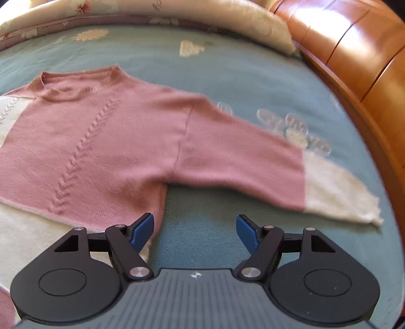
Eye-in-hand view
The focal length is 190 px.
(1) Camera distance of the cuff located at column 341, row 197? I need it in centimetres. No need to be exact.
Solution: 22
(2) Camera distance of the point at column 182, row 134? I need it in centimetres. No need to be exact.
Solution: 23
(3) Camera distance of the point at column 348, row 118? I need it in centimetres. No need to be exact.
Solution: 42
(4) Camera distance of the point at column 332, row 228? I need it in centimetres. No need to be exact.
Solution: 20
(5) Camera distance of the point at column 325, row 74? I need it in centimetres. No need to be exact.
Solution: 53
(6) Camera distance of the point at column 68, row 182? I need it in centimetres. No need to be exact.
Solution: 17
